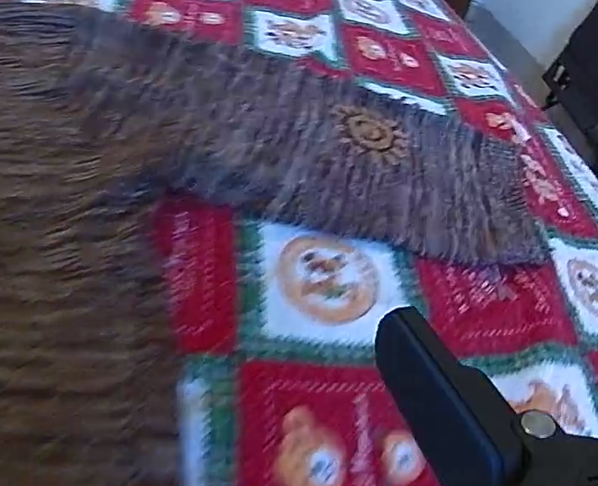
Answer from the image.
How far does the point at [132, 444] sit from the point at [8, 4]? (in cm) 31.0 centimetres.
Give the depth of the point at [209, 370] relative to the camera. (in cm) 20.3 centimetres.
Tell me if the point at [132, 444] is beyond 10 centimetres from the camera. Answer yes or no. Yes.
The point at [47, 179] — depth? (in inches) 8.9 inches.
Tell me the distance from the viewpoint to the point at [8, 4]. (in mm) 297 millimetres.
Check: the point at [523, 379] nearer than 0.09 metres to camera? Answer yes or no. No.
